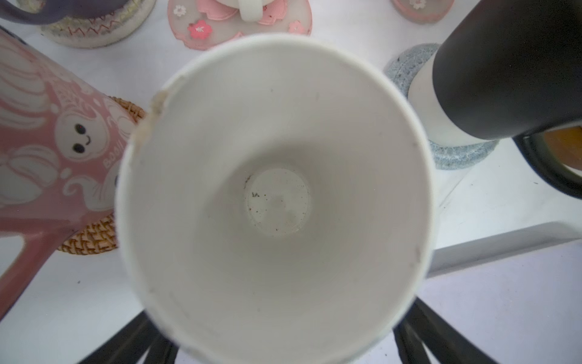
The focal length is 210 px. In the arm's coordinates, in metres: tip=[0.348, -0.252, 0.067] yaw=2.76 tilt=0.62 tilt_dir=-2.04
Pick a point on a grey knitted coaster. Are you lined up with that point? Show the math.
Grey knitted coaster: pixel (451, 157)
Spot straight below the gripper: (281, 263)
Error right in the picture ~ 0.139 m
Error up in the picture ~ 0.076 m
Picture right, in the arm's axes = (cos(yaw), sin(yaw)) = (cos(2.76), sin(2.76)) = (-0.928, 0.372)
Picture up, in the arm's axes = (-sin(yaw), cos(yaw)) = (-0.372, -0.928)
Move = error right * picture right + error up * picture up = 0.139 * (-0.928, 0.372) + 0.076 * (-0.372, -0.928) = (-0.157, -0.019) m
Target = tip + move = (0.348, -0.252) + (-0.157, -0.019) = (0.191, -0.271) m
Distance to move = sqrt((-0.157)**2 + (-0.019)**2) = 0.158 m
Lined up (within 0.02 m)? 0.158 >= 0.02, so no
